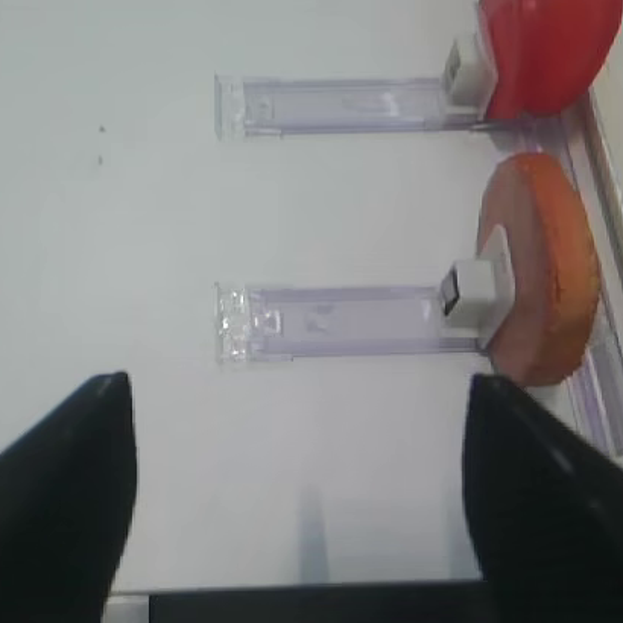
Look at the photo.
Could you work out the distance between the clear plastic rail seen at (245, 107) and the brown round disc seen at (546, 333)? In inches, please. 8.5
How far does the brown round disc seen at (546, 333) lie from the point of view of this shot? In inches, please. 10.9
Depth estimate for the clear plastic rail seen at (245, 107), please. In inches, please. 16.5
